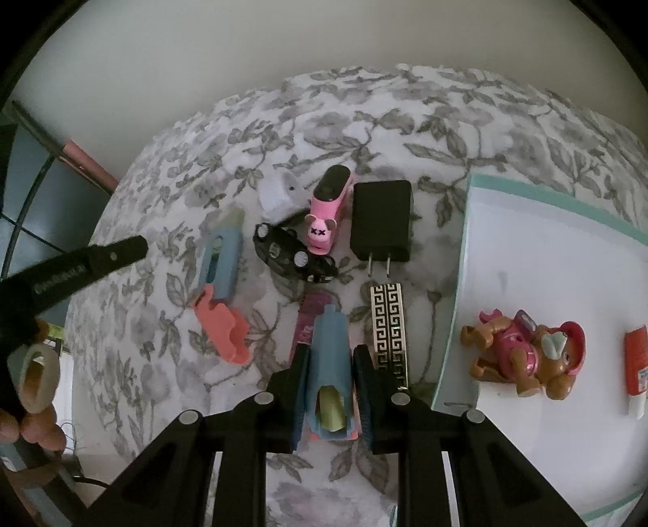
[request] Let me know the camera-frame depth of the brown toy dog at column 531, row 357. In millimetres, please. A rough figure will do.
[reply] 92 mm
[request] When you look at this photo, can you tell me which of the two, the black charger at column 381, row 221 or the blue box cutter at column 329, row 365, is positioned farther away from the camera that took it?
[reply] the black charger
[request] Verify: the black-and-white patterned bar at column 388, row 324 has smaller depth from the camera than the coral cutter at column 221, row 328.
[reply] yes
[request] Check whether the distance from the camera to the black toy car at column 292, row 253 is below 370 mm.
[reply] yes
